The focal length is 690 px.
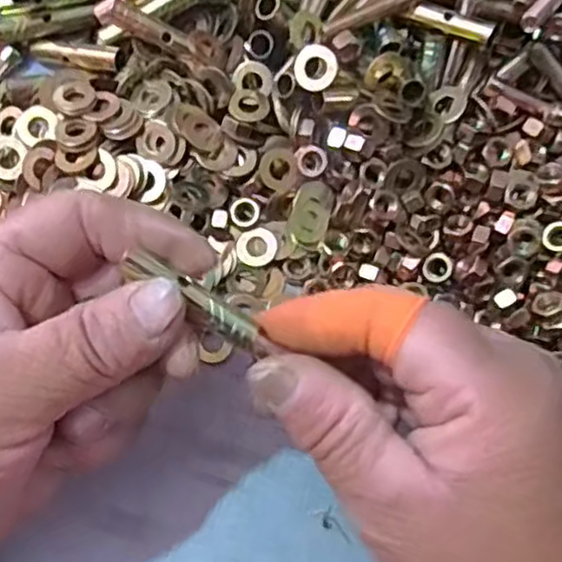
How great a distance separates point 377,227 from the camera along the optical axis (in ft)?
0.93

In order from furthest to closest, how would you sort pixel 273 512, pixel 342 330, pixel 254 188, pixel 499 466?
1. pixel 254 188
2. pixel 273 512
3. pixel 342 330
4. pixel 499 466

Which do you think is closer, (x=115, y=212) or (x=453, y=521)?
(x=453, y=521)

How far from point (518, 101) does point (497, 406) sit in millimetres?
156

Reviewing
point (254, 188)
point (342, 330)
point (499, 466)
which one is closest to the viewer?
point (499, 466)

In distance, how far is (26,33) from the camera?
29.3 centimetres

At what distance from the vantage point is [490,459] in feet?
0.56

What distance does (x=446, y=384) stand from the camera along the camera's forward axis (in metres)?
0.18

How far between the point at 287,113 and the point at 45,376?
0.15 metres

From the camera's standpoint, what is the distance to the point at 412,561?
17.6 centimetres

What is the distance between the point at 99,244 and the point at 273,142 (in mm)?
110

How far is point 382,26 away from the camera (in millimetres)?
288

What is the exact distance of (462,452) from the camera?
17.4 cm

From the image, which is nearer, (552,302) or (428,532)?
(428,532)

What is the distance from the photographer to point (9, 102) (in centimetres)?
28.7

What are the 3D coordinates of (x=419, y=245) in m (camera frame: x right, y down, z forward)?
(0.056, -0.014, 0.287)

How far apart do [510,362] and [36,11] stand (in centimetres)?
23.8

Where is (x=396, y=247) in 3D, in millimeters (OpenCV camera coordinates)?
(46, -13, 286)

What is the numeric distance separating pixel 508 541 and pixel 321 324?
0.236ft

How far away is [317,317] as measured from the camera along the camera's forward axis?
19.6 centimetres

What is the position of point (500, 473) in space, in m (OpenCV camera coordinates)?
(0.053, 0.047, 0.171)

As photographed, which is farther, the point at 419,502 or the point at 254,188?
the point at 254,188

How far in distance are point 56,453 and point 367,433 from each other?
89 mm
